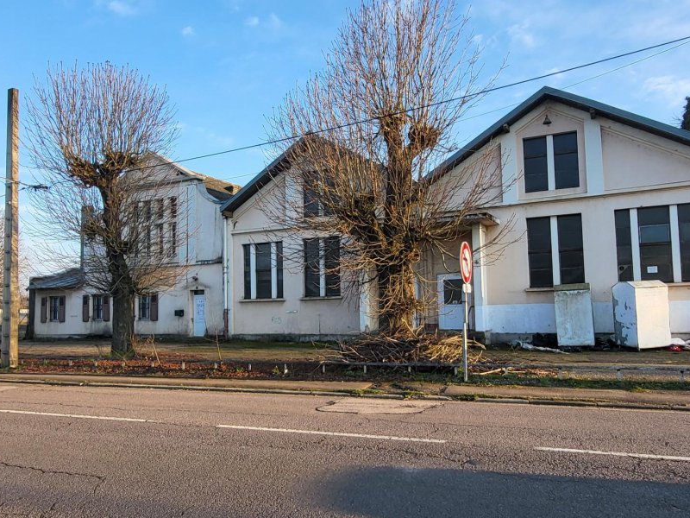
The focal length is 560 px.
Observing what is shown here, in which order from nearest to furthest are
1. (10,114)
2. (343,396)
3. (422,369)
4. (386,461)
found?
(386,461) → (343,396) → (422,369) → (10,114)

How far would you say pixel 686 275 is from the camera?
17.4 m

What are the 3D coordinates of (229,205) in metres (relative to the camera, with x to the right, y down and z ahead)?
(-4.84, -2.23, 23.77)

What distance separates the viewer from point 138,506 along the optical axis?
461 centimetres

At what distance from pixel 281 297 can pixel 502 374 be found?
12.9m

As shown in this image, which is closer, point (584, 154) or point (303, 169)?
point (303, 169)

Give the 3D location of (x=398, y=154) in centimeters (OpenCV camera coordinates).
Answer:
(117, -232, 1248)

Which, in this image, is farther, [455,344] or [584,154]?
[584,154]

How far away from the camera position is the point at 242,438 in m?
6.98

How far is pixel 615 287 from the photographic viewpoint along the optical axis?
17212mm

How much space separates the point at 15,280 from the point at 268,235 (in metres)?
9.88

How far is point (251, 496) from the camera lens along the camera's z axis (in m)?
4.78

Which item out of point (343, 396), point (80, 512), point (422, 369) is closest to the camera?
point (80, 512)

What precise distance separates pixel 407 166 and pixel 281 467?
828 cm

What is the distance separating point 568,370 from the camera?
1241 centimetres

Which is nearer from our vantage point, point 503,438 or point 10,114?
point 503,438

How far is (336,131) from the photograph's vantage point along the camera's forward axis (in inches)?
502

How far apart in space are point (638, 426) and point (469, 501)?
3.96 metres

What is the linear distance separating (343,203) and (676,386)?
24.4 ft

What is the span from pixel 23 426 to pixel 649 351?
1562 centimetres

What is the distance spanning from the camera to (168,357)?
1723cm

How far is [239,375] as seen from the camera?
13559 millimetres

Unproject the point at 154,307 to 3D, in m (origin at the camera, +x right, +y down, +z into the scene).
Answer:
(-8.96, 2.29, 26.67)
